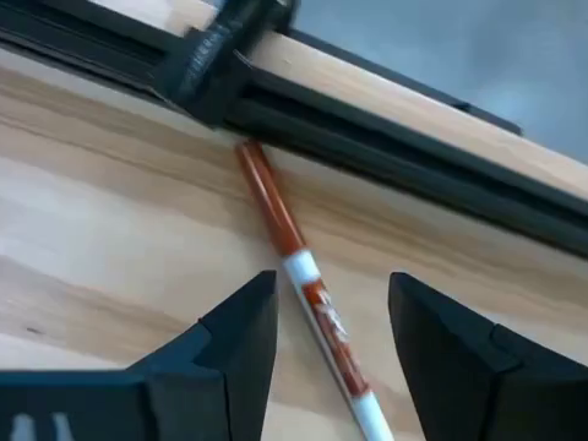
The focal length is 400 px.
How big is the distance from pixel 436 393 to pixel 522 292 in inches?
4.66

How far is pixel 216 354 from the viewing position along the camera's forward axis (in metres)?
0.061

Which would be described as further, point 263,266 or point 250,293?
point 263,266

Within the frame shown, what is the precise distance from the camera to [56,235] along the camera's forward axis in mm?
139

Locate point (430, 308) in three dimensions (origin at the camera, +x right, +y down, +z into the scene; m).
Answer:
(0.028, 0.018, 0.081)

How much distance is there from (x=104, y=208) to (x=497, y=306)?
6.42 inches

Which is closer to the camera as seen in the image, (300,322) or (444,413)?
(444,413)

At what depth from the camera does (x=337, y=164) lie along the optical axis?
15.8 cm

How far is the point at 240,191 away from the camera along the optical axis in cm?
15.2

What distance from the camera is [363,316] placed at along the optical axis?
0.516 feet

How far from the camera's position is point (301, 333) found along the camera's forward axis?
153mm

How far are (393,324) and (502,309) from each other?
0.095 m

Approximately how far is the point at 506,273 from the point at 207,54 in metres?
0.148

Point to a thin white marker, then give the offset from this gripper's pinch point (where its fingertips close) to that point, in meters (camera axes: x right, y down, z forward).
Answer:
[304,288], offset (-0.009, 0.004, 0.034)

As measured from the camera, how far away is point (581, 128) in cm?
92.9

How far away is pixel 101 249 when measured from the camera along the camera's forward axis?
14.2 centimetres

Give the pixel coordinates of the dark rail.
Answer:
(424, 141)

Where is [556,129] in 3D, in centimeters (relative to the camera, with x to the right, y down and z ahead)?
(62.1, -21.6, 91.6)

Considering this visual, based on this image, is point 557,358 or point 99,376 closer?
point 99,376
